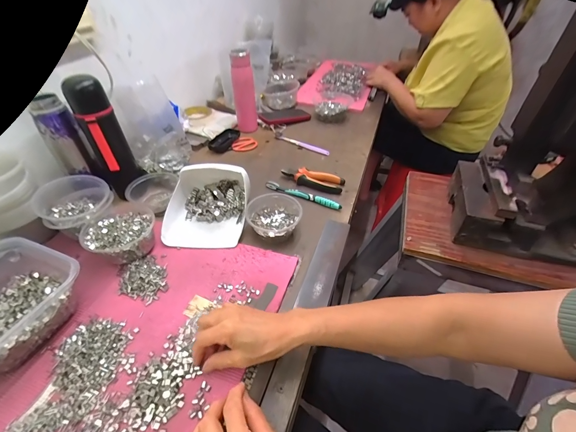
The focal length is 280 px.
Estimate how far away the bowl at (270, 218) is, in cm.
55.9
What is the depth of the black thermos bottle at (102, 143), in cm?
56.9
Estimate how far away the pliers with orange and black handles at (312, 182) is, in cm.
68.1
